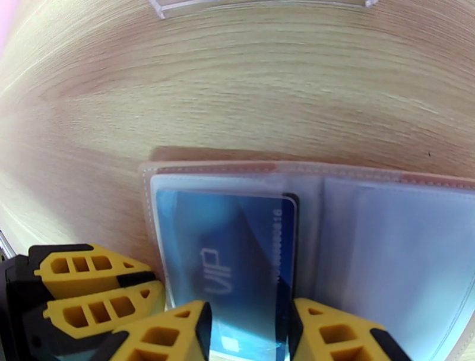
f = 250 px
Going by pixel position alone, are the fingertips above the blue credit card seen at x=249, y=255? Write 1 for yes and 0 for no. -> 0.
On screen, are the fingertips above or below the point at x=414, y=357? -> In the image, the fingertips are above the point at x=414, y=357.
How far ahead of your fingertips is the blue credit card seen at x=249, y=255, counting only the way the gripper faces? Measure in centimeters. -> I'd say 0.9 cm.
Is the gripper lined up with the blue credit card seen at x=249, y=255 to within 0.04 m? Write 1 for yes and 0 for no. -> 1
